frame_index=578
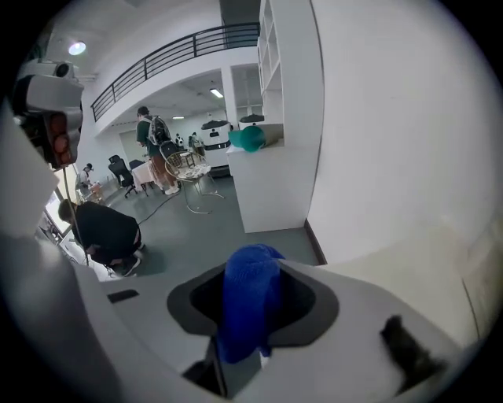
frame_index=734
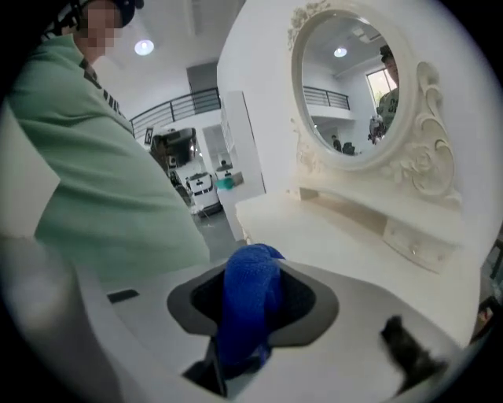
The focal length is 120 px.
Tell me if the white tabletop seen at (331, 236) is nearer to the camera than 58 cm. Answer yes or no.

yes

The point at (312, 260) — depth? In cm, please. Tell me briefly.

24.6 cm from the camera.

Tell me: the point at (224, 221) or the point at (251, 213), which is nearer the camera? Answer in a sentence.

The point at (251, 213) is in front.

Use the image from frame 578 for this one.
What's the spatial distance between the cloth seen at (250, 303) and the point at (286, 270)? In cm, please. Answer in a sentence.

My estimate is 3.4 cm.

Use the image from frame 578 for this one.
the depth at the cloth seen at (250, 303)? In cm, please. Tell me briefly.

About 6.3 cm from the camera.

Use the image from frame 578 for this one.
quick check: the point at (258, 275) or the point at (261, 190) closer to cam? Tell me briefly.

Should be the point at (258, 275).

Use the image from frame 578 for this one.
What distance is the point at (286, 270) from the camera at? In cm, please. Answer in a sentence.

It's 7.7 cm away.

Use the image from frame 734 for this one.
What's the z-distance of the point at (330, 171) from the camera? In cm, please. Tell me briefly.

Roughly 45.1 cm from the viewpoint.

